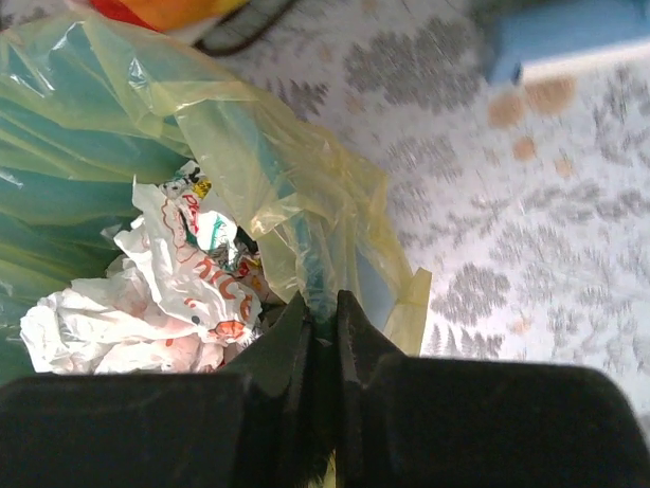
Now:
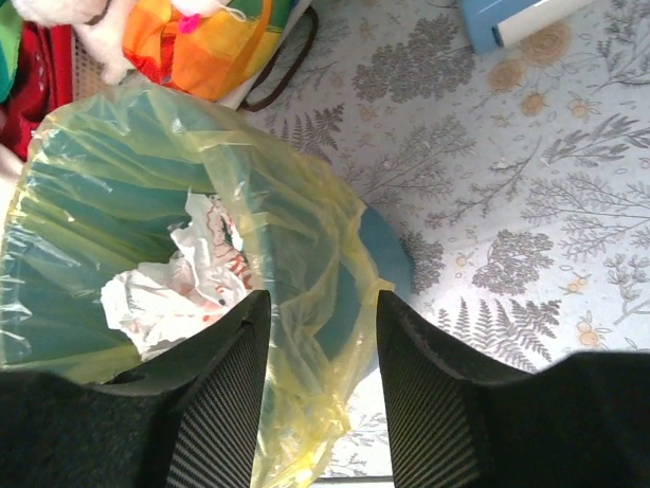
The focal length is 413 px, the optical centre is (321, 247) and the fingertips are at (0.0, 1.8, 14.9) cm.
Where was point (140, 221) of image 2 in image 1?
[63, 227]
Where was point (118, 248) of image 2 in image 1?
[36, 264]
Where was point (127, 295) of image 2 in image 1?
[59, 325]
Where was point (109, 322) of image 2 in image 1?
[36, 364]
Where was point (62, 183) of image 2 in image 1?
out of view
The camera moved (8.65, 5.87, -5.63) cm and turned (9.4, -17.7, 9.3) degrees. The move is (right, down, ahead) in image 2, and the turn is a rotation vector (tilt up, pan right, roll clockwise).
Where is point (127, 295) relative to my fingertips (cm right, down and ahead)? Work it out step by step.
Match in image 1: (59, 325)
Lens distortion: small
With the camera's turn undone = (59, 325) rotated by (-9.4, 17.7, -9.3) degrees = (224, 412)
Disparity in y = 412 - 295 = 117 px
Pixels from centre = 412 - 247 = 165 px
Depth = (focal length × move down - pixels from centre × move ahead) / disparity = (413 × 5.87 - 165 × (-5.63)) / 117 = (2424.31 - (-928.95)) / 117 = 3353.26 / 117 = 28.7 cm
Right of the camera = (x - centre x) × depth / focal length = (127 - 321) × 28.7 / 413 = -13.5 cm
Down from the camera = (y - centre y) × depth / focal length = (295 - 247) × 28.7 / 413 = 3.3 cm
Offset = (right, down, depth) - fingertips = (-13.5, 3.3, 28.7) - (0.0, 1.8, 14.9) = (-13.5, 1.5, 13.8) cm
Between the fingers? no
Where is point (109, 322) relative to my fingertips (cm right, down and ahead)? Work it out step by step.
Match in image 1: (36, 364)
Lens distortion: small
With the camera's turn undone = (36, 364) rotated by (-9.4, 17.7, -9.3) degrees = (208, 451)
Disparity in y = 451 - 322 = 129 px
Pixels from centre = 451 - 247 = 204 px
Depth = (focal length × move down - pixels from centre × move ahead) / disparity = (413 × 5.87 - 204 × (-5.63)) / 129 = (2424.31 - (-1148.52)) / 129 = 3572.83 / 129 = 27.7 cm
Right of the camera ≈ -14.4 cm
Down from the camera ≈ 5.1 cm
Offset = (right, down, depth) - fingertips = (-14.4, 5.1, 27.7) - (0.0, 1.8, 14.9) = (-14.4, 3.3, 12.8) cm
Between the fingers? no
